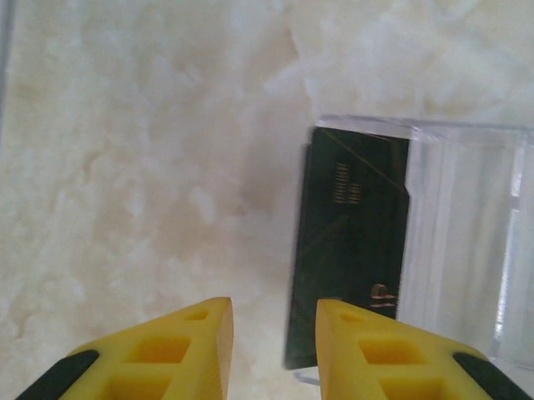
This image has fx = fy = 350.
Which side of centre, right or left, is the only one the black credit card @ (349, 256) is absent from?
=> left
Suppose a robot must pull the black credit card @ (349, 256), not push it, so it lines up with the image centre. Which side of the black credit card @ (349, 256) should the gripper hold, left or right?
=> left
